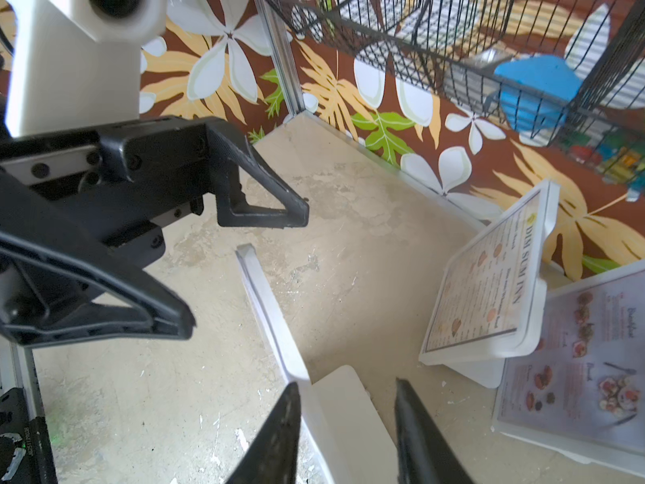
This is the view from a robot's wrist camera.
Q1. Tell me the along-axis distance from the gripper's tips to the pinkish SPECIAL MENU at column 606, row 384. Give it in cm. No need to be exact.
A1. 10 cm

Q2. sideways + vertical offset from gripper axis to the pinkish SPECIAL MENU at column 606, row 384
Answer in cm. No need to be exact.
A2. 23 cm to the right and 12 cm down

